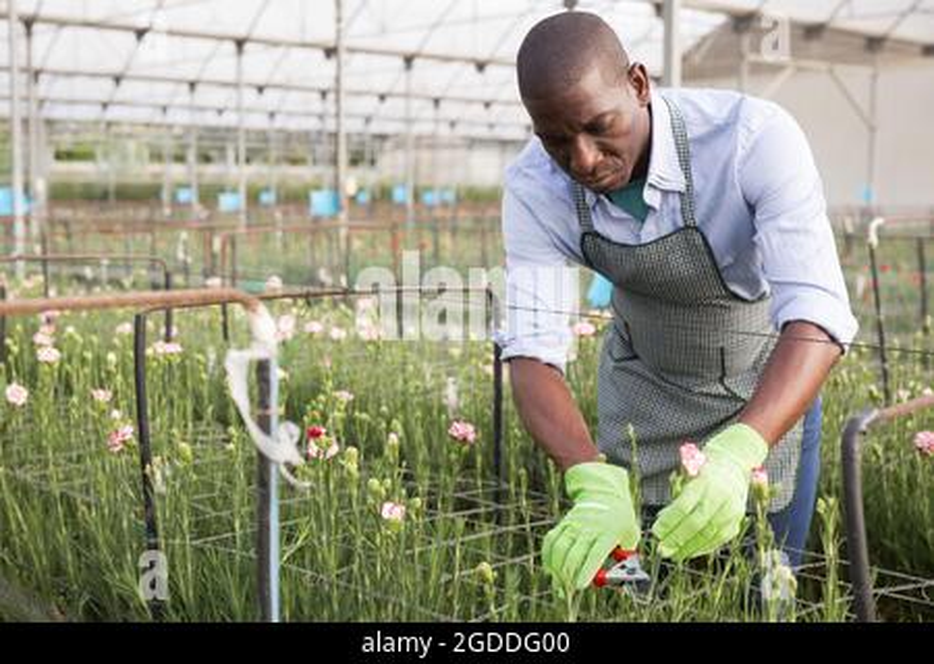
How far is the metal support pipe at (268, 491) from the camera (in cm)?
152.7
